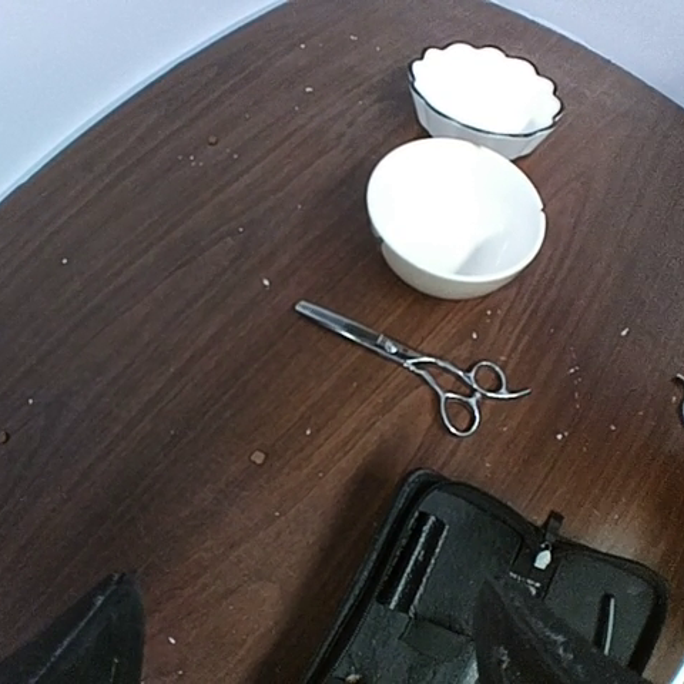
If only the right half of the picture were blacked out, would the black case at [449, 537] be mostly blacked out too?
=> Yes.
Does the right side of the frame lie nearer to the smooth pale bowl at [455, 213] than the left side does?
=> Yes.
